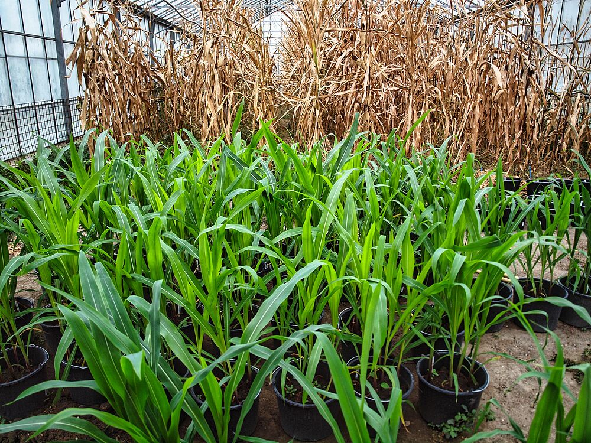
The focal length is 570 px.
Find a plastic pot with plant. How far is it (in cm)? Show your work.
Location: (461, 305)
Edge pixels: (442, 420), (471, 158)
Span in the image = sqrt((471 - 442)^2 + (420 - 158)^2) = 264 px
Physical span: about 88.7 cm
Depth = focal length * physical span / span in the image = 570 * 88.7 / 264 = 191.5 cm
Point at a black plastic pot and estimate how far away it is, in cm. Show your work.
Location: (403, 386)
Edge pixels: (368, 406), (409, 371)
Span in the image = sqrt((409 - 368)^2 + (406 - 371)^2) = 54 px
Physical span: about 18.8 cm
Depth = focal length * physical span / span in the image = 570 * 18.8 / 54 = 198.4 cm
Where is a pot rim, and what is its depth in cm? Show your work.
Location: (454, 391)
Edge pixels: (416, 370), (489, 383)
Span in the image = sqrt((489 - 416)^2 + (383 - 370)^2) = 74 px
Physical span: about 24.8 cm
Depth = focal length * physical span / span in the image = 570 * 24.8 / 74 = 191.0 cm
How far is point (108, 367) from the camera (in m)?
1.387
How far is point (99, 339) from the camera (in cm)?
141.2
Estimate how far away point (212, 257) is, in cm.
178.3
